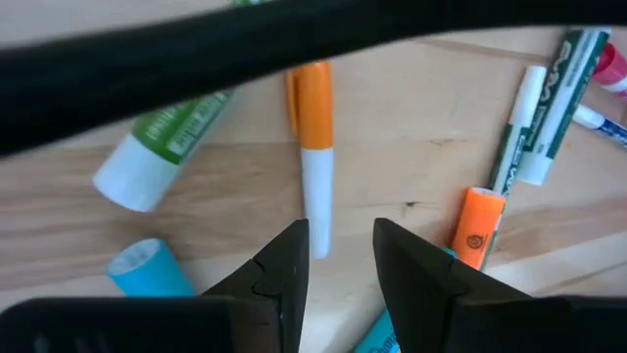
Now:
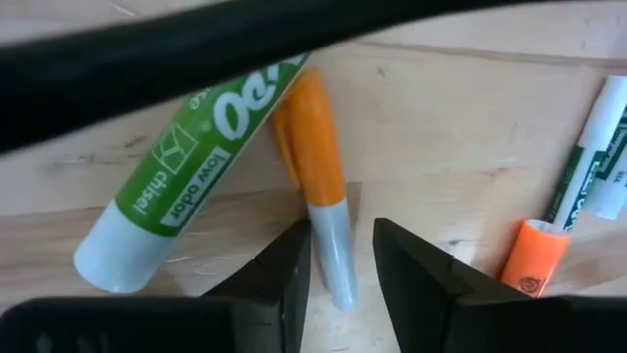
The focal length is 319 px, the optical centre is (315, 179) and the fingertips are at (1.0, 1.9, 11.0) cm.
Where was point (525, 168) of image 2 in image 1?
[467, 140]
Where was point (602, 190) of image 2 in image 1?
[529, 161]
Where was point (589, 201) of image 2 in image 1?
[520, 170]
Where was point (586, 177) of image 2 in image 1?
[515, 150]
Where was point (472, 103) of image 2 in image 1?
[420, 82]
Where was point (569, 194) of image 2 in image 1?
[504, 164]
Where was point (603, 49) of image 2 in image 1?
[522, 45]
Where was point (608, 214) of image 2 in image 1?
[535, 180]
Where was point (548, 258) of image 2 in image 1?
[490, 218]
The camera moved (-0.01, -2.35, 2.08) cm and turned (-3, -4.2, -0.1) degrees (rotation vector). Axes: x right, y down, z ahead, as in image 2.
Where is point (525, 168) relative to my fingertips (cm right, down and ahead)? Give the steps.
Same point in image 1: (467, 140)
Lens distortion: small
Corrected for the turn = (467, 140) rotated by (3, 4.2, 0.1) degrees = (498, 121)
Parallax in y = 121 - 168 = -47 px
Pixels from centre = 121 - 179 = -58 px
Depth = (focal length · move down - pixels from centre · move ahead) / parallax = (319 · (-2.35) - (-58) · 2.08) / (-47) = (-749.65 - (-120.64)) / (-47) = -629.01 / (-47) = 13.4 cm
Right of the camera = (x - centre x) · depth / focal length = (525 - 315) · 13.4 / 319 = 8.8 cm
Down from the camera = (y - centre y) · depth / focal length = (168 - 179) · 13.4 / 319 = -0.5 cm
From the fingertips = (right, down, depth) - fingertips = (8.8, -0.5, 13.4) - (1.0, 1.9, 11.0) = (7.8, -2.4, 2.4) cm
If I closed now, would that point be between the fingertips? no
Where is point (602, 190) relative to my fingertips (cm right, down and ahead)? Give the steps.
Same point in image 1: (529, 161)
Lens distortion: small
Corrected for the turn = (529, 161) rotated by (3, 4.2, 0.1) degrees = (566, 143)
Parallax in y = 143 - 190 = -47 px
Pixels from centre = 143 - 179 = -36 px
Depth = (focal length · move down - pixels from centre · move ahead) / parallax = (319 · (-2.35) - (-36) · 2.08) / (-47) = (-749.65 - (-74.88)) / (-47) = -674.77 / (-47) = 14.4 cm
Right of the camera ≈ 13.2 cm
Down from the camera ≈ 0.5 cm
From the fingertips = (right, down, depth) - fingertips = (13.2, 0.5, 14.4) - (1.0, 1.9, 11.0) = (12.2, -1.4, 3.4) cm
If I closed now, would that point be between the fingertips? no
